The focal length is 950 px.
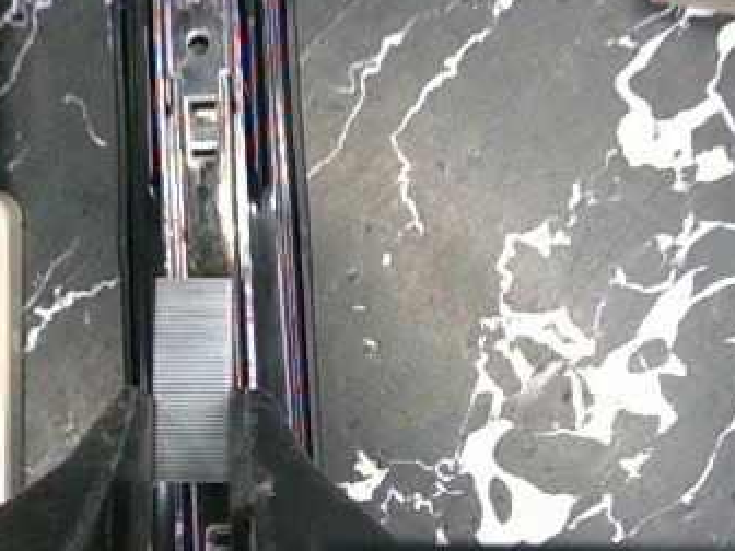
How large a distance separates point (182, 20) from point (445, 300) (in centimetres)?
7.8

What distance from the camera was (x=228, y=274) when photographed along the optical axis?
0.17 metres

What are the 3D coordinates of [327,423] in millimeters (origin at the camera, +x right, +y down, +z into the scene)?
(-9, 31, 202)

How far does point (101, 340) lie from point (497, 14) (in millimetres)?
107

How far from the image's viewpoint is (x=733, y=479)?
0.21 meters

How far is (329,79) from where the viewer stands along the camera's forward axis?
0.658 feet

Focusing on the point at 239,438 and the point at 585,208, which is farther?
the point at 585,208

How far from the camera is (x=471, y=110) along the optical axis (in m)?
0.20

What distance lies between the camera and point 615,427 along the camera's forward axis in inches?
8.11

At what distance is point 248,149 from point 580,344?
0.08 meters

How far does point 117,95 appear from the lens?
19.3 cm

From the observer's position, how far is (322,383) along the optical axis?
201 millimetres

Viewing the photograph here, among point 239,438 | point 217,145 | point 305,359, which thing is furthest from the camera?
point 305,359

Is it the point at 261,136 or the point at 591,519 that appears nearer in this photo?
the point at 261,136

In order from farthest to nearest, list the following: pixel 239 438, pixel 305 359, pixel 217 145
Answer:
pixel 305 359 → pixel 217 145 → pixel 239 438

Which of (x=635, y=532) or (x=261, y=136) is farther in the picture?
(x=635, y=532)

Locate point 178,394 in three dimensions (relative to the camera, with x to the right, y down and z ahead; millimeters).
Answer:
(-31, 19, 152)

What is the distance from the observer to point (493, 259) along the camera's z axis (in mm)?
204

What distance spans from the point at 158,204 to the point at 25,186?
0.04m

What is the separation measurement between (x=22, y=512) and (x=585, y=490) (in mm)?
142

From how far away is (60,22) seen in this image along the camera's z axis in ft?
0.64

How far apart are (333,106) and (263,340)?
0.05 meters

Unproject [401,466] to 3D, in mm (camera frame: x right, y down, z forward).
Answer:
(6, 41, 203)
